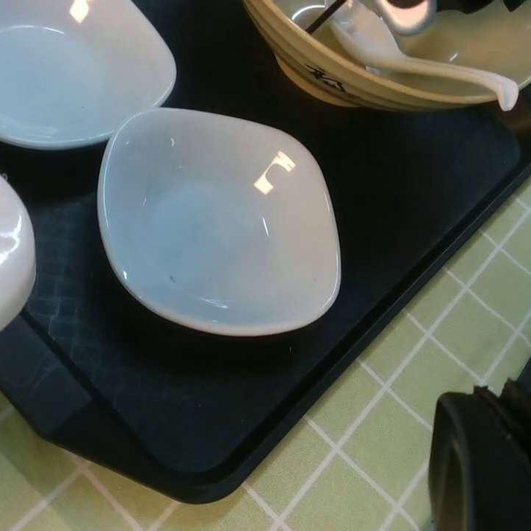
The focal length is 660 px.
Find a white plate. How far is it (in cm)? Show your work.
Location: (220, 237)
Edge pixels: (98, 210), (337, 237)
Span in the image = √((337 - 98)² + (237 - 210)²) = 241 px
True span ≈ 12.4 cm
Distance from the camera = focal length · true span / span in the image = 660 · 12.4 / 241 = 34.0 cm
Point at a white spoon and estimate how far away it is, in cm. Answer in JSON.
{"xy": [361, 30], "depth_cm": 41.7}
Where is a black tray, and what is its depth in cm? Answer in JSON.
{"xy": [170, 400], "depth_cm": 30.8}
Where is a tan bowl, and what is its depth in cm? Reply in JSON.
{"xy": [492, 39], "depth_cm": 43.4}
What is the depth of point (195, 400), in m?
0.312
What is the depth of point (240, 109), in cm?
41.0
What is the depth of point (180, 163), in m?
0.353
